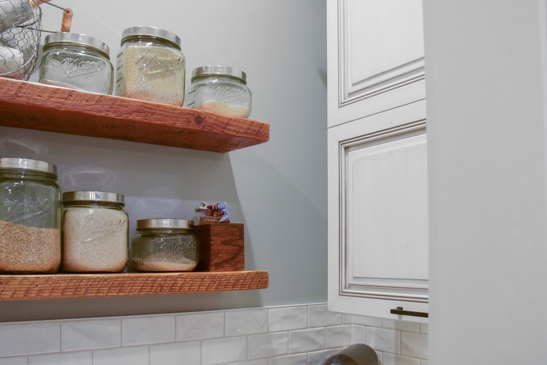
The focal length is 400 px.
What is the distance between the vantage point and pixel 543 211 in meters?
0.21

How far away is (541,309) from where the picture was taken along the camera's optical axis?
0.68ft

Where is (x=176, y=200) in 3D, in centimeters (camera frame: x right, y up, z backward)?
(-29, -6, -123)

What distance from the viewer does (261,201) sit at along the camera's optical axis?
1415 mm

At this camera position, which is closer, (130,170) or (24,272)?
(24,272)

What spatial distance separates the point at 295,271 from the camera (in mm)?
1470

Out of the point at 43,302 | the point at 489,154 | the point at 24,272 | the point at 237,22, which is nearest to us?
the point at 489,154

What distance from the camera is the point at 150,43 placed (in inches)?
39.0

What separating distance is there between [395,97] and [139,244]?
765 mm

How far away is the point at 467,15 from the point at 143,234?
3.10 feet

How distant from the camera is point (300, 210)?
151 cm

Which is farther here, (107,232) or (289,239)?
(289,239)

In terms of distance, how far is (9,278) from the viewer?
0.80 meters

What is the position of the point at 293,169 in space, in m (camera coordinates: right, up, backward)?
(0.07, 0.05, -1.51)

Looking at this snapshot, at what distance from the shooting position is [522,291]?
215mm

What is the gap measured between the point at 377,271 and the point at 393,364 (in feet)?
1.91

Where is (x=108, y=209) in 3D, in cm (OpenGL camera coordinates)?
(-38, -6, -95)

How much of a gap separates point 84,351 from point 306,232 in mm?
809

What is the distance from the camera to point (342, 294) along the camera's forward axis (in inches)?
46.3

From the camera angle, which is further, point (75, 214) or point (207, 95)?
point (207, 95)

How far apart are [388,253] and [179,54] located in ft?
2.44

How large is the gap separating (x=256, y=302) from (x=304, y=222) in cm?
34

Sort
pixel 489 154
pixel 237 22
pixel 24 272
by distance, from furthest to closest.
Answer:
pixel 237 22
pixel 24 272
pixel 489 154
